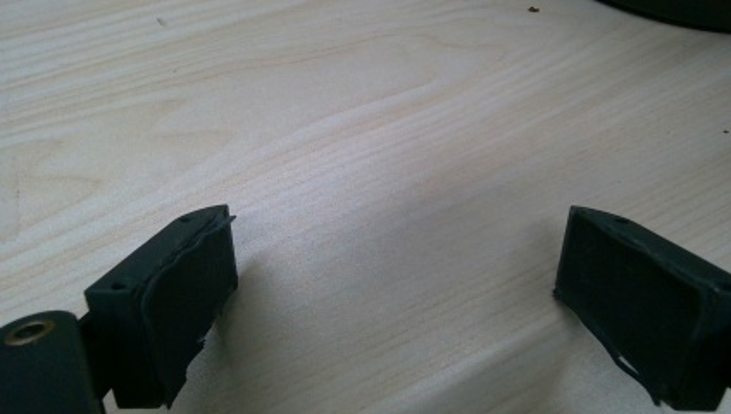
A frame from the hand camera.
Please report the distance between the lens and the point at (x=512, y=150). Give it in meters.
0.121
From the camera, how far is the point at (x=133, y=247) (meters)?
0.106
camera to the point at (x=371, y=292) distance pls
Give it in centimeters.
10.1
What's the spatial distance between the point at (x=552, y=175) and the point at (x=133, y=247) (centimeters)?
12.7
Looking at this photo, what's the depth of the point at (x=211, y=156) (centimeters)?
12.0
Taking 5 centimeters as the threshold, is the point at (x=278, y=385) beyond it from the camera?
yes
